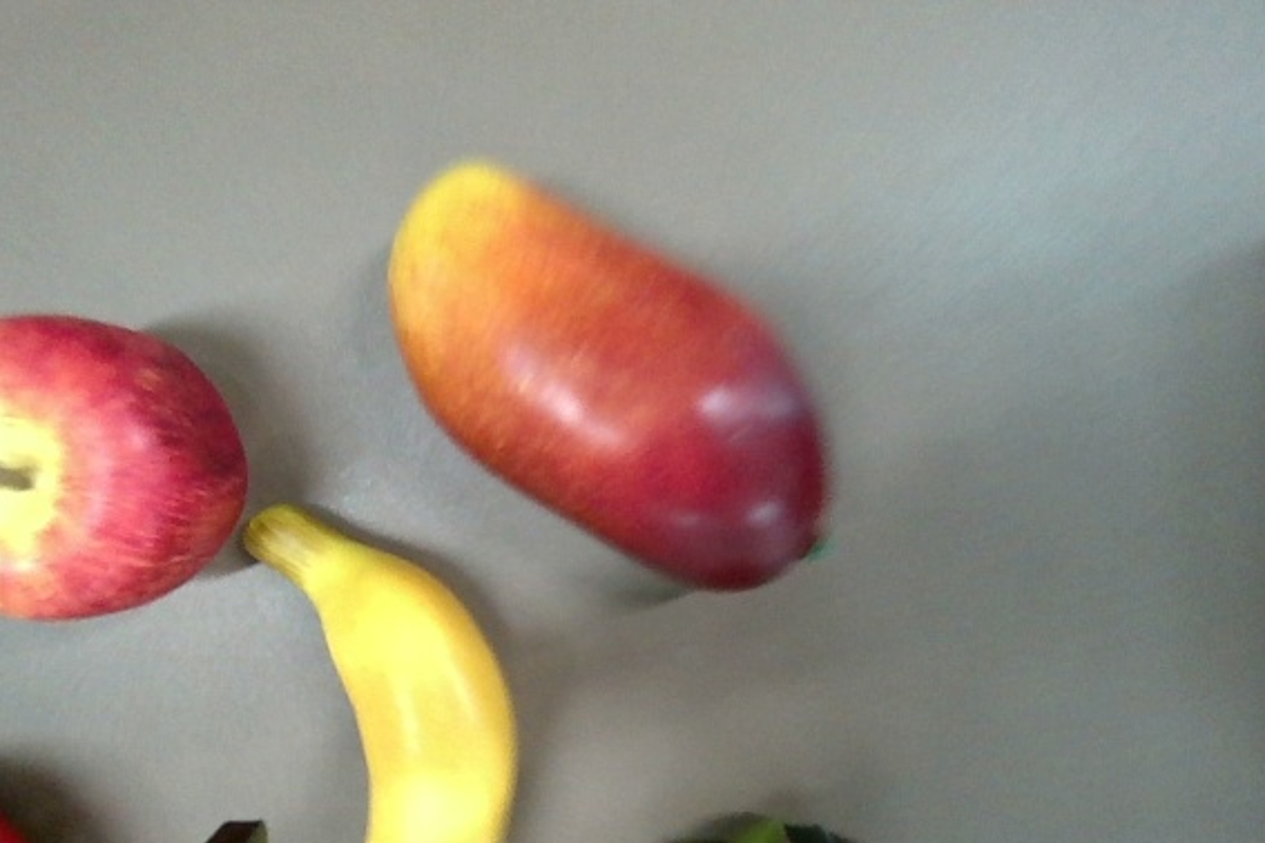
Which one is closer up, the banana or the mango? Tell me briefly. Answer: The mango, it seems.
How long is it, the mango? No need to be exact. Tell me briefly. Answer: Around 12 cm, longest side.
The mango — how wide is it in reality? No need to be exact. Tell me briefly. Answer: 6 cm or so.
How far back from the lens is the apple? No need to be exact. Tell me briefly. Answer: I'd say 18 cm.
